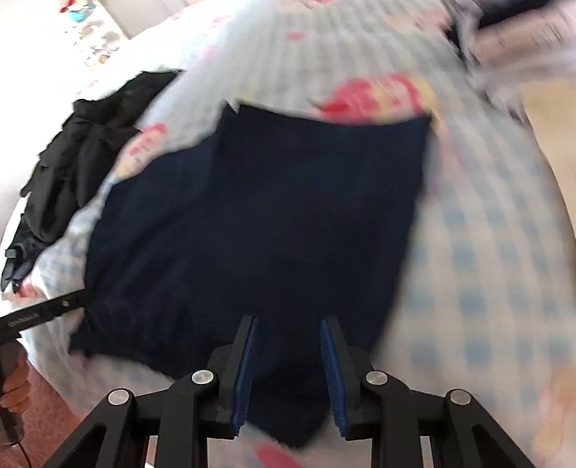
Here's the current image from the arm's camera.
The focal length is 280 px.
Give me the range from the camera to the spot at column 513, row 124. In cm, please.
19.6 cm
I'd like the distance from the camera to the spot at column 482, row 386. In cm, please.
10.6 cm
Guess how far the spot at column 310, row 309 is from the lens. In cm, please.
16.5 cm
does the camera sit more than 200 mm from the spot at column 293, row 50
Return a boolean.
true
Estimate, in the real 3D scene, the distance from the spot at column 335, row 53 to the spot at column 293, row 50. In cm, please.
8.2 cm
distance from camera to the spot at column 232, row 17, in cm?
62.7 cm
